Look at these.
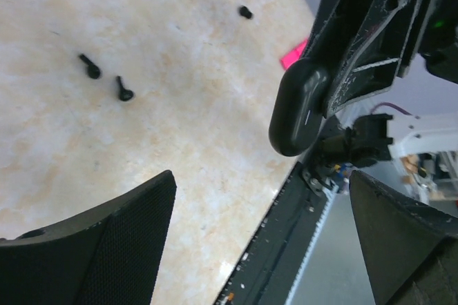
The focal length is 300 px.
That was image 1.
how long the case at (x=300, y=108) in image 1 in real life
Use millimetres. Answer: 63 millimetres.
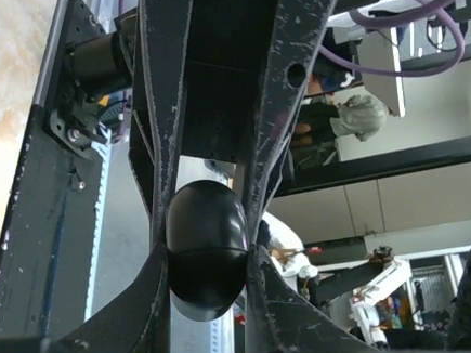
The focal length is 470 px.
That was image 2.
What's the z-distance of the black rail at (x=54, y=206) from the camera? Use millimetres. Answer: 454 millimetres.
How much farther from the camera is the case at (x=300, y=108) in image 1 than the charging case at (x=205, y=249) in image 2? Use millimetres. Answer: 52 millimetres.
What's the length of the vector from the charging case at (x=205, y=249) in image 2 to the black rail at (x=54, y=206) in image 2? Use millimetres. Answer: 360 millimetres.
